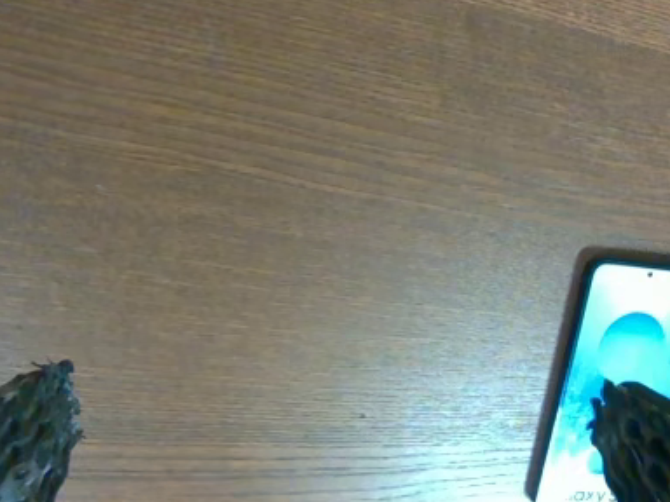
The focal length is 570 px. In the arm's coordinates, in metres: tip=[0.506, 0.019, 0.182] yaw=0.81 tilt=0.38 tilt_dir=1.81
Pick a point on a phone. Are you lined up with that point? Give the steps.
Phone: at (642, 298)
Spot straight below the gripper: (263, 222)
Gap right in the image: about 0.214 m
Gap up in the image: about -0.048 m
Image right, in the arm's axes = (cos(yaw), sin(yaw)) = (cos(0.81), sin(0.81)) = (0.689, 0.724)
Image up, in the arm's axes = (-sin(yaw), cos(yaw)) = (-0.724, 0.689)
Move = gap right * image right + gap up * image up = 0.214 * (0.689, 0.724) + (-0.048) * (-0.724, 0.689) = (0.182, 0.122) m
Target = tip + move = (0.506, 0.019) + (0.182, 0.122) = (0.688, 0.141) m
Distance to move = sqrt(0.182^2 + 0.122^2) = 0.219 m
Lined up (within 0.02 m)? 0.219 >= 0.02, so no
